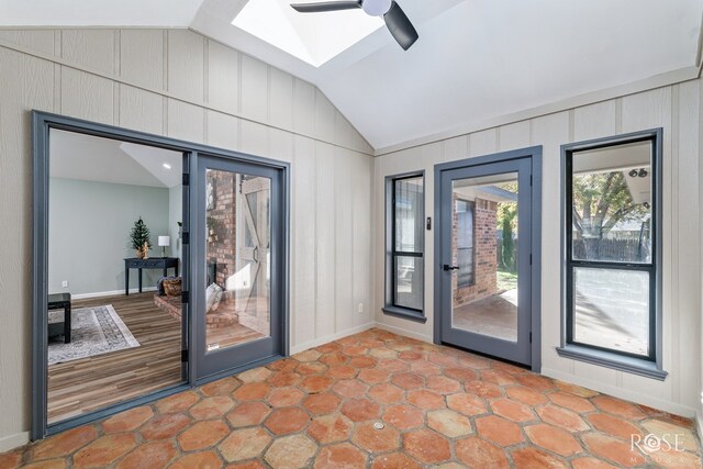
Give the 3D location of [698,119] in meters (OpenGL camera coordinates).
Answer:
(2.51, 0.84, -2.29)

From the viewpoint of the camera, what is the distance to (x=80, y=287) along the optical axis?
664 centimetres

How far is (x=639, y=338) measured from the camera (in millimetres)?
2629

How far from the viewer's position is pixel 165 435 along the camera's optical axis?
211 centimetres

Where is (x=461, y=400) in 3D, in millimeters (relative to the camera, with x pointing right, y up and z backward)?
(889, -1335, -2539)

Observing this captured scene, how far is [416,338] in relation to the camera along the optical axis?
4.00m

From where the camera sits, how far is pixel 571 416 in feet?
7.57

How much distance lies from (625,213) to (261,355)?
364 centimetres

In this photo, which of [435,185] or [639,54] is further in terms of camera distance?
[435,185]

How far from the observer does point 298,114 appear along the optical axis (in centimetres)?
356

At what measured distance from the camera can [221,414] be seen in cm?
235

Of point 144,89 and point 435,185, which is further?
point 435,185

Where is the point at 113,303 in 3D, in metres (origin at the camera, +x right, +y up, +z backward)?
(-4.64, -1.35, -6.15)

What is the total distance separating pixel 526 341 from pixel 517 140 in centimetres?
200

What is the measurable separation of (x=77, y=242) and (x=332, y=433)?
733 cm

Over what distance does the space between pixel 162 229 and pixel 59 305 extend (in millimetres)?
4382

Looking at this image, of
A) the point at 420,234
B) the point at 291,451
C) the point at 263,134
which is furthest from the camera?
the point at 420,234

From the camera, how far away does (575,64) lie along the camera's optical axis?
2586 millimetres

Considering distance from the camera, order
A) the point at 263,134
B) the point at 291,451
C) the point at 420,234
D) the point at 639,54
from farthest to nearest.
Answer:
the point at 420,234, the point at 263,134, the point at 639,54, the point at 291,451

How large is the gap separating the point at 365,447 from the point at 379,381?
881 millimetres

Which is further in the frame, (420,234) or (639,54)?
(420,234)

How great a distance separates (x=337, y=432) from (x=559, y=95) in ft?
11.0

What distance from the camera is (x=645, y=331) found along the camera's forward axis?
2.60 meters
